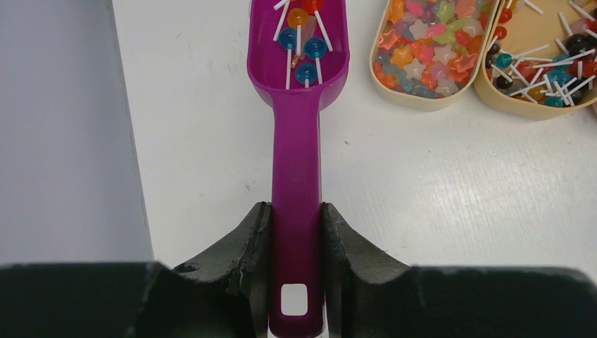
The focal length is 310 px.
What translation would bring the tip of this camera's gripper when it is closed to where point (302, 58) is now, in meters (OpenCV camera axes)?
(0.001, -0.085, 0.029)

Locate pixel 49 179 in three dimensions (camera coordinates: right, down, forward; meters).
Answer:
(-0.307, 0.010, 0.366)

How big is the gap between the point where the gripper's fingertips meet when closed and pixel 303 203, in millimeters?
20

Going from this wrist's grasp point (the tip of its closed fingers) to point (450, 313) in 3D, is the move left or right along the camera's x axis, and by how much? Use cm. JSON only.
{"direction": "right", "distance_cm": 1.6}

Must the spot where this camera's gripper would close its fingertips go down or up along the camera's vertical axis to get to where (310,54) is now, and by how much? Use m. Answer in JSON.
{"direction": "up", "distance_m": 0.086}

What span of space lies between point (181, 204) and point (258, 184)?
0.389ft

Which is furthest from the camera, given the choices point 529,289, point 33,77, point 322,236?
point 33,77

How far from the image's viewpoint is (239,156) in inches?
15.54

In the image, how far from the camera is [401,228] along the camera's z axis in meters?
0.331

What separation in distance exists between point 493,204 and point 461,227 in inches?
1.50

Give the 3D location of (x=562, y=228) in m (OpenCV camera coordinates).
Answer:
(0.248, 0.054, 0.288)

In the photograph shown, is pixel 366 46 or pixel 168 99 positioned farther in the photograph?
pixel 168 99

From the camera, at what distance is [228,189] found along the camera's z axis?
15.57 inches

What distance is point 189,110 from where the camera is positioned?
42.2cm

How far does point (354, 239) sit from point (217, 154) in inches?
13.25

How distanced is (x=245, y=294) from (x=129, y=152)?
48.0 centimetres

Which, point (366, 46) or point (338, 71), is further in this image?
point (366, 46)

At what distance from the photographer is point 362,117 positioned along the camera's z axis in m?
0.351

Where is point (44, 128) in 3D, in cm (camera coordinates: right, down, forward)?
(-32.1, -5.4, 37.5)

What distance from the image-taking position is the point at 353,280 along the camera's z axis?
59mm

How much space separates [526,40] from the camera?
30.2 centimetres

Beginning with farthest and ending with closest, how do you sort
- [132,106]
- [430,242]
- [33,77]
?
1. [132,106]
2. [33,77]
3. [430,242]

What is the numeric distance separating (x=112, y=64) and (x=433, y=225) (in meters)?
0.529

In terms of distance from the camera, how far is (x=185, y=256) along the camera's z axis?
408mm

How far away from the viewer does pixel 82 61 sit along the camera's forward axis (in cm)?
45.0

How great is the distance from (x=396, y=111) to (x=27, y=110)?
1.432 ft

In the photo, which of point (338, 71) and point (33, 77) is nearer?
point (338, 71)
